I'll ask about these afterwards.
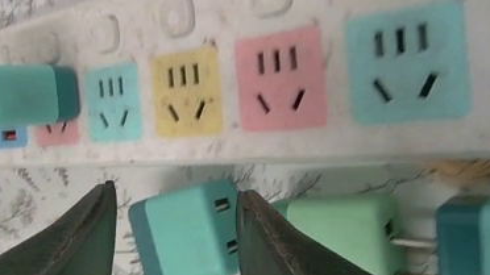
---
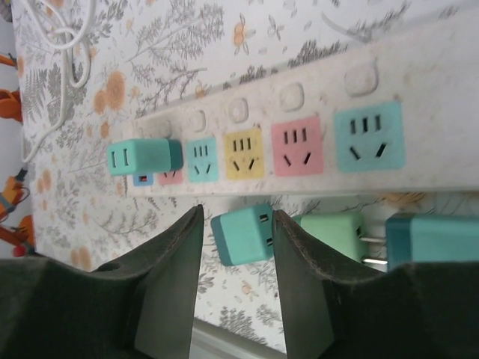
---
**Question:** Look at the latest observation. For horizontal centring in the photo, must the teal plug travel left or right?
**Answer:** right

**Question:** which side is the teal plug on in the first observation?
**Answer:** left

